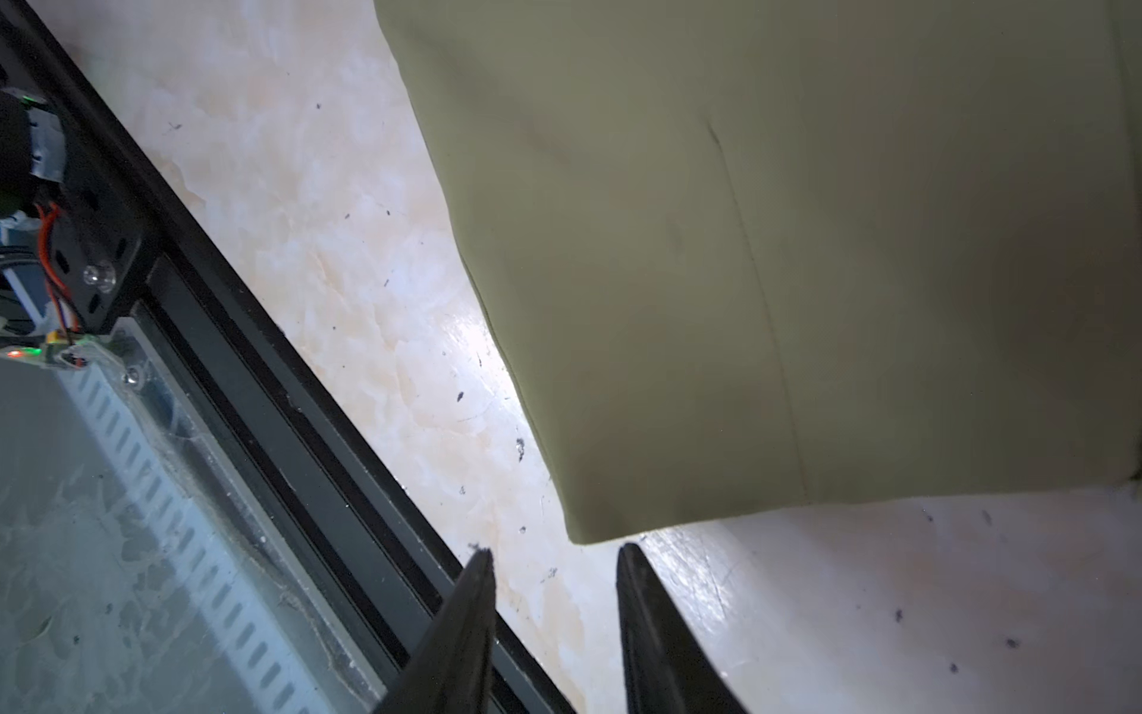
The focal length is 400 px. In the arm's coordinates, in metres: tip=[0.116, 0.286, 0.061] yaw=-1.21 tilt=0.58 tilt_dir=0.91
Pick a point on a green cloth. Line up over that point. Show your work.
Green cloth: pixel (794, 216)
Where the gripper would land: (595, 493)
Offset right in the image ≈ 0.063 m
Offset up in the image ≈ 0.086 m
Image right, in the arm's axes = (cos(yaw), sin(yaw)) = (cos(-1.21), sin(-1.21)) = (0.353, -0.936)
Image up, in the arm's axes = (-sin(yaw), cos(yaw)) = (0.936, 0.353)
Move = offset right × image right + offset up × image up = 0.063 × (0.353, -0.936) + 0.086 × (0.936, 0.353) = (0.103, -0.029) m
Goal = tip + move = (0.116, 0.286) + (0.103, -0.029) = (0.219, 0.257) m
Distance to move = √(0.103² + (-0.029)²) = 0.107 m
Lined up before moving (within 0.02 m)? 0.107 ≥ 0.02, so no
